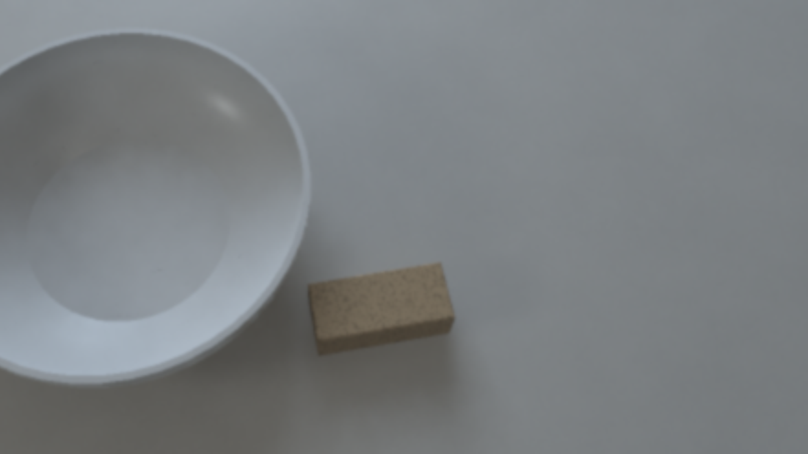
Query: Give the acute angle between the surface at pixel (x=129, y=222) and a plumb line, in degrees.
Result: 90
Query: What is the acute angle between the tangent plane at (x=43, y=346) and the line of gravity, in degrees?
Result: 54
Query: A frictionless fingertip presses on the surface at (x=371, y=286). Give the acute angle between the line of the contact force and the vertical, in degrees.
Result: 0
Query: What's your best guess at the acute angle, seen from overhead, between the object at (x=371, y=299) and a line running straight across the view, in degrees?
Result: 12
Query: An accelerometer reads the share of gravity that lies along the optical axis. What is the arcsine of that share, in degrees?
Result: 64
